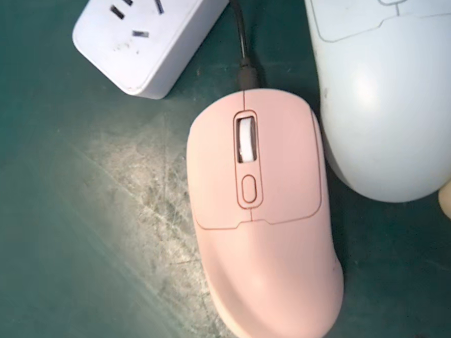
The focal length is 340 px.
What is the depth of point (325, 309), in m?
0.13
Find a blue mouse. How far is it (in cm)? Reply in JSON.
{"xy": [393, 67], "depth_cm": 12.2}
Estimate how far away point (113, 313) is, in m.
0.18
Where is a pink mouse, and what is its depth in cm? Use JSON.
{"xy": [261, 223], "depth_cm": 12.8}
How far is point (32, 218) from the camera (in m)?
0.20
